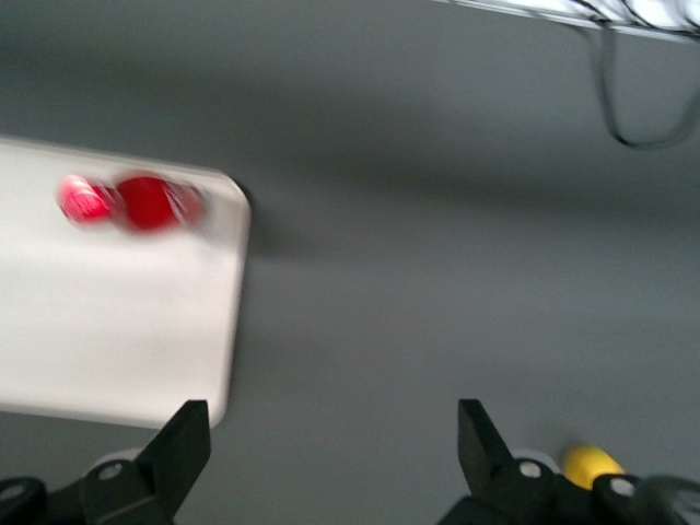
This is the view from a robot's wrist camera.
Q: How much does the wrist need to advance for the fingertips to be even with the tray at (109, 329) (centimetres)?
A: Around 27.1 cm to go.
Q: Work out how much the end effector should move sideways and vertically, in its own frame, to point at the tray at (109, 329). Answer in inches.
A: Move the gripper 9.6 in to the left and 2.0 in down.
